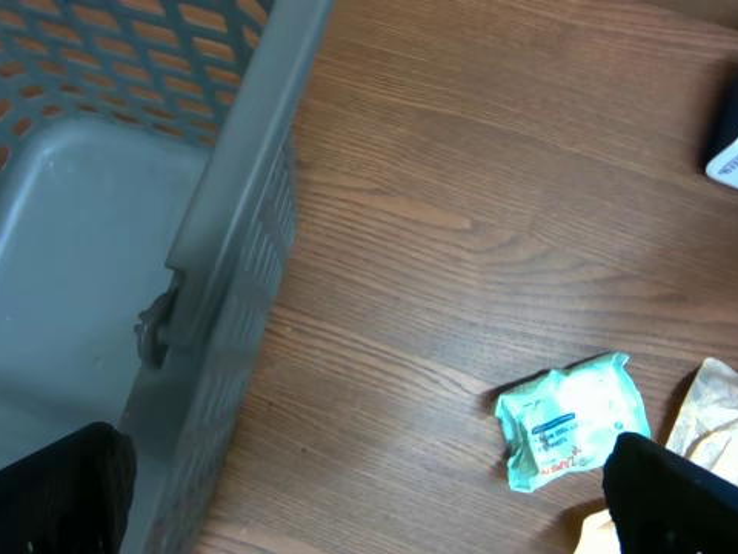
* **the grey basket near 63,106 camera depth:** 38.2 centimetres
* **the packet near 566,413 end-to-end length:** 10.6 centimetres
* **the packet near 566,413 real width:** 7.5 centimetres
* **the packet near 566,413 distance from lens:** 36.6 centimetres
